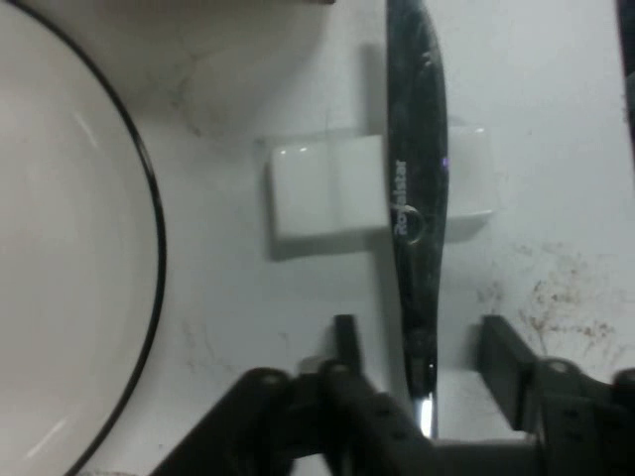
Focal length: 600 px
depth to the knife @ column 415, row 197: 18.7 cm
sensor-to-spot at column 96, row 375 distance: 19.0 cm
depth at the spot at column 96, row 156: 19.8 cm
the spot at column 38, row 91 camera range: 20.0 cm
